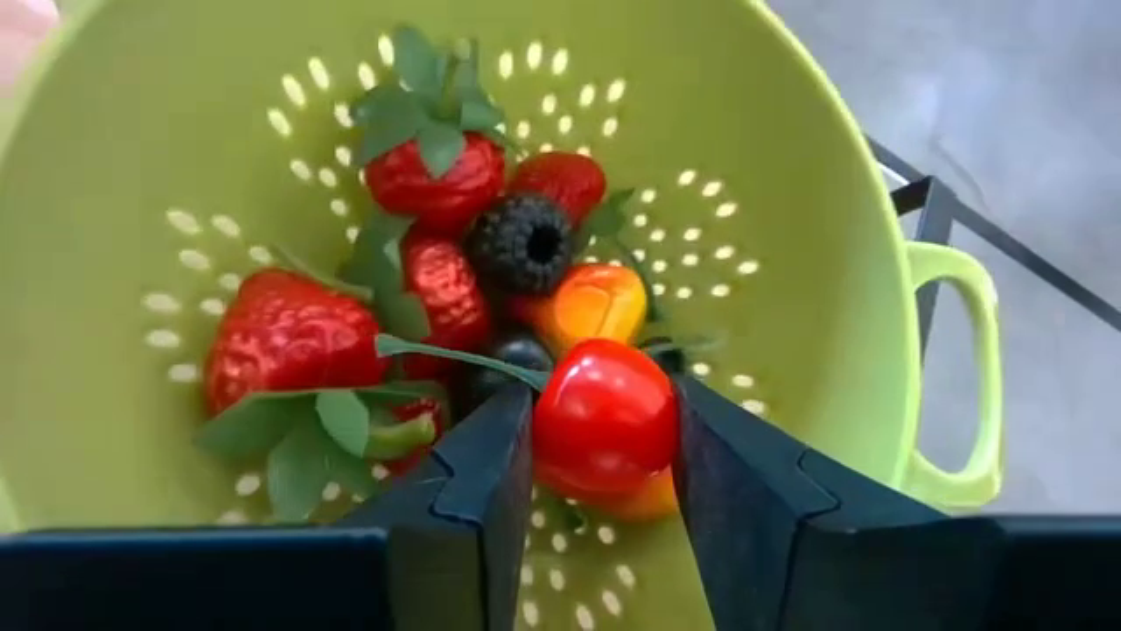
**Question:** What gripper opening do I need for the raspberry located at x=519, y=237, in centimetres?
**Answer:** It's about 2.3 centimetres across.

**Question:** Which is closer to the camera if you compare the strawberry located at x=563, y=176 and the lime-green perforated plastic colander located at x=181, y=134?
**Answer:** The lime-green perforated plastic colander is nearer the lens.

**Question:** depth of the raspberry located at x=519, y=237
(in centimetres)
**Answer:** Roughly 12.7 centimetres from the viewpoint.

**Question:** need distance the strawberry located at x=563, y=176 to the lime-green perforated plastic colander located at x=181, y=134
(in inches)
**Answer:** Estimated: 3.2 inches.

